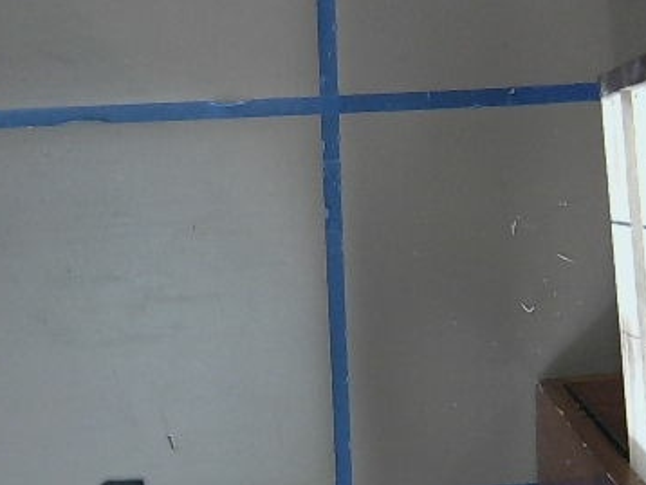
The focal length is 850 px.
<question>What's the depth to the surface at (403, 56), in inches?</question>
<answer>17.9 inches.</answer>
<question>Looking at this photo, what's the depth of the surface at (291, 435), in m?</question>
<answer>0.497 metres.</answer>
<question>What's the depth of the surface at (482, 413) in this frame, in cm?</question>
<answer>49.4 centimetres.</answer>
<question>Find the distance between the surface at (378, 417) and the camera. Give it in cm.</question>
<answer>49.5 centimetres.</answer>
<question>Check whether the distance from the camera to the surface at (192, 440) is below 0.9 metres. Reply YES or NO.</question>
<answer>YES.</answer>
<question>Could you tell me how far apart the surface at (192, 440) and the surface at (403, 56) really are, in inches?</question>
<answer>9.9 inches.</answer>
